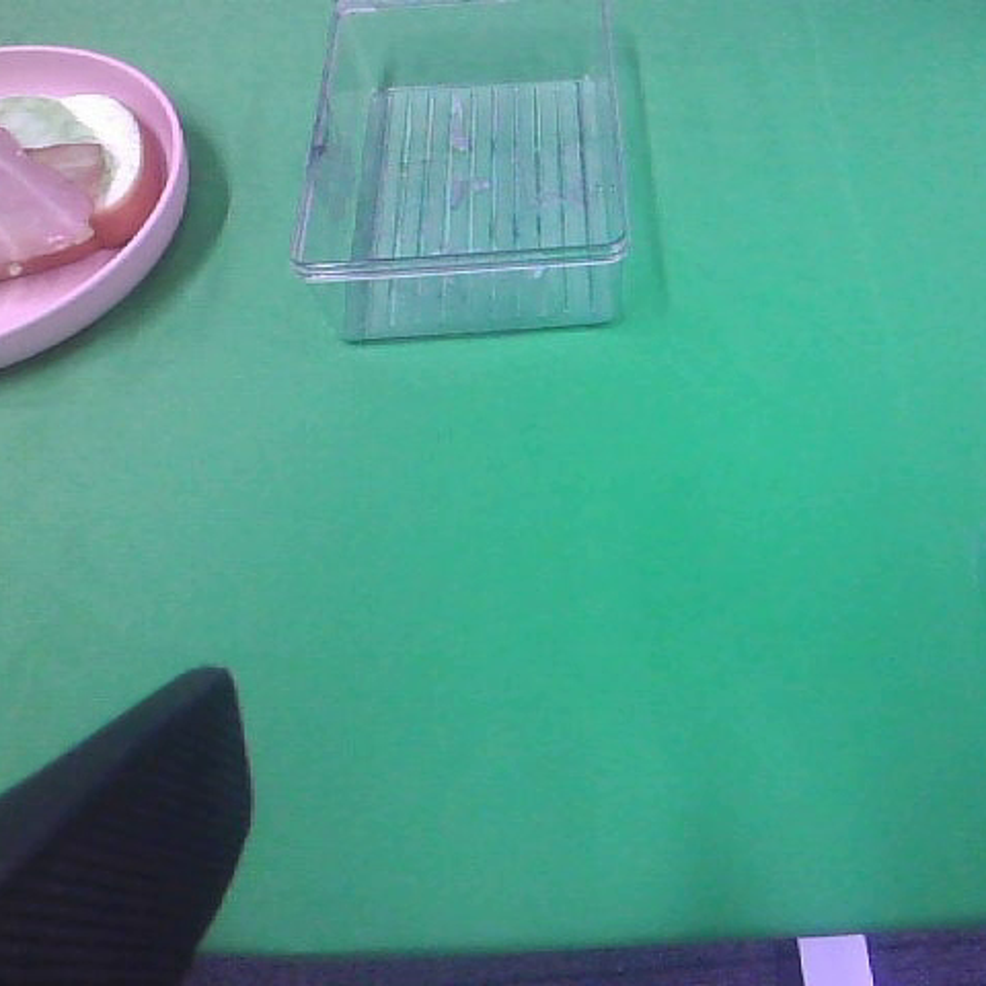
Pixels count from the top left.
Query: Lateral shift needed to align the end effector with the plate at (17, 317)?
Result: left: 24.7 cm
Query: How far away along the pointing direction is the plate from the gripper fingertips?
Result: ~33.4 cm
